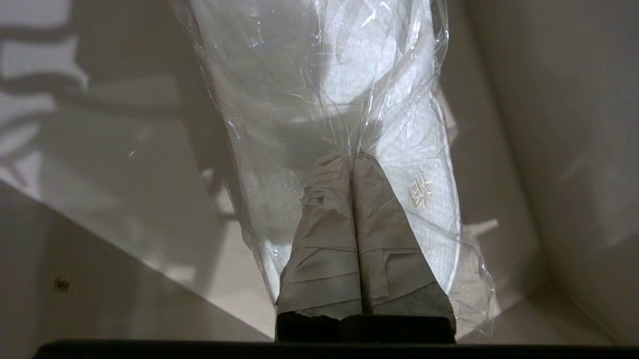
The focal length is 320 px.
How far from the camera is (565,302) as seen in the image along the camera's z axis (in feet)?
1.128

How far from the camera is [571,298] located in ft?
1.115
